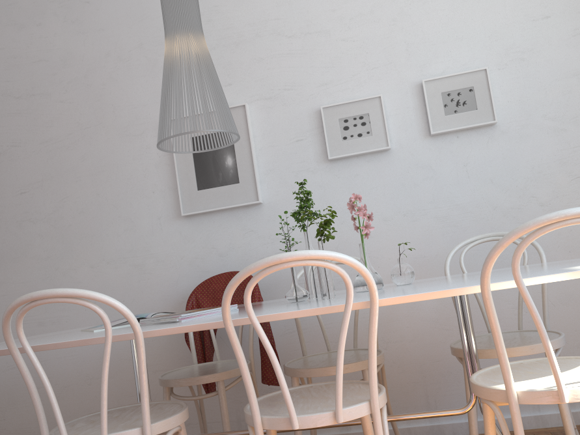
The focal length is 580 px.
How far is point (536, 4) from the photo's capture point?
2.81m

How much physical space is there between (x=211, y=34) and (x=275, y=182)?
882 millimetres

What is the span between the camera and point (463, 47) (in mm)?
2857

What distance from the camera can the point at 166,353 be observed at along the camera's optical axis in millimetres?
3033

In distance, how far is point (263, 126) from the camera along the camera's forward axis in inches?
119

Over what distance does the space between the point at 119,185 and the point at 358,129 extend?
133cm

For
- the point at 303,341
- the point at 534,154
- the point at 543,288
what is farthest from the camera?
the point at 534,154

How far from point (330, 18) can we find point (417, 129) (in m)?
0.73

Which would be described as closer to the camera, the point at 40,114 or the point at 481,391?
the point at 481,391

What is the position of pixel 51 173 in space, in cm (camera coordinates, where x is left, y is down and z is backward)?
(134, -25, -323)

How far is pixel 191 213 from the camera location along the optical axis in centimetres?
301

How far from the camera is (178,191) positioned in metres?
3.03

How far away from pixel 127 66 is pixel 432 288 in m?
2.29

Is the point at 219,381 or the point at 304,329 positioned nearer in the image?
the point at 219,381

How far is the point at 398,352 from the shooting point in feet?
9.22

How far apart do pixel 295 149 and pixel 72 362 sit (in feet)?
5.48

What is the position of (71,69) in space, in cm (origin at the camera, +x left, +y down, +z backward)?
(122, -83, -325)

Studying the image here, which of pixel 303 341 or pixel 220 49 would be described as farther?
pixel 220 49

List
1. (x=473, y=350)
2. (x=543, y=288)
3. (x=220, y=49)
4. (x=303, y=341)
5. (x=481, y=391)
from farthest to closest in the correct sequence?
(x=220, y=49), (x=303, y=341), (x=543, y=288), (x=473, y=350), (x=481, y=391)

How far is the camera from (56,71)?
327 centimetres

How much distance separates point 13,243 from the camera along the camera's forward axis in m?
3.25

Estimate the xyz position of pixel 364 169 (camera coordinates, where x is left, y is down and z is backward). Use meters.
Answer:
(-0.37, -0.24, -2.91)

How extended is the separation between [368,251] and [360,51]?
102 centimetres
